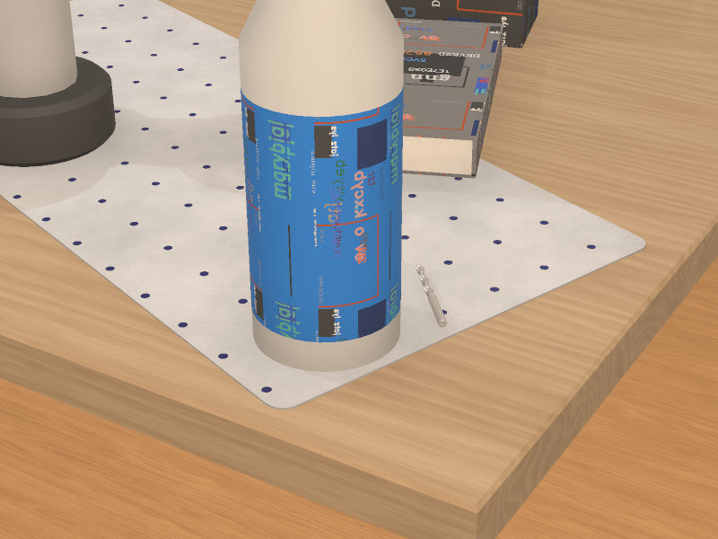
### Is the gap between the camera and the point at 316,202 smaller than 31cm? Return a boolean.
false

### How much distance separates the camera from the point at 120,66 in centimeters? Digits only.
90.9

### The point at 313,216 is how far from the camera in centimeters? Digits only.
56.6

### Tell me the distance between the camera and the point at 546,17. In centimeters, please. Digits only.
98.7

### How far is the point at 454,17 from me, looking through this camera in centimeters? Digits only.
93.7

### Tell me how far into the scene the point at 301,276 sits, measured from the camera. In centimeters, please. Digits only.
58.1

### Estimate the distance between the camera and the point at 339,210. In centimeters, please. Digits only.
56.5

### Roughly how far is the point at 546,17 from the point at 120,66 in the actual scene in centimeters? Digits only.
29.9

